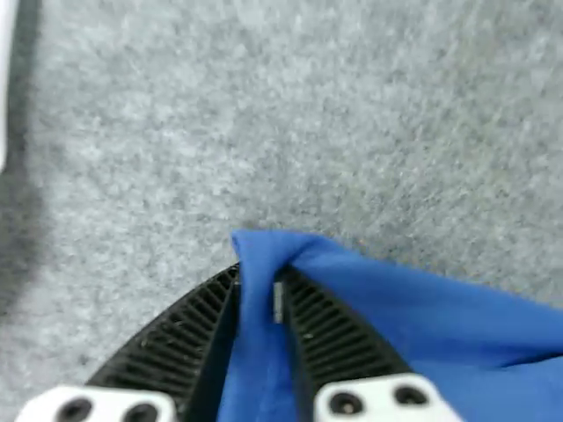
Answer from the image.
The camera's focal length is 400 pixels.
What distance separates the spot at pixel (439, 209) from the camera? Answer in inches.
4.8 inches

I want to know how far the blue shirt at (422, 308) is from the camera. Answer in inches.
4.9 inches

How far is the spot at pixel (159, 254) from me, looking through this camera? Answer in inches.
4.7 inches

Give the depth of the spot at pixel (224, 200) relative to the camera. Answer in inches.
4.6 inches

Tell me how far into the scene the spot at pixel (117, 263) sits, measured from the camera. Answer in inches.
4.7 inches

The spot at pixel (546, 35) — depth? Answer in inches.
4.4 inches

